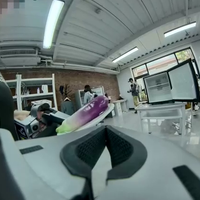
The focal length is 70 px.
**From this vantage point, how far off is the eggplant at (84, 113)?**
18.6 centimeters

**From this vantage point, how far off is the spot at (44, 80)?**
182.8 centimeters

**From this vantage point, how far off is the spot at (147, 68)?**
336.1 centimeters

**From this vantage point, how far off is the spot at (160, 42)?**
185.3 centimeters

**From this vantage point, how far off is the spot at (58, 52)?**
210.3 centimeters

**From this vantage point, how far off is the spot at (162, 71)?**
78.4 centimeters

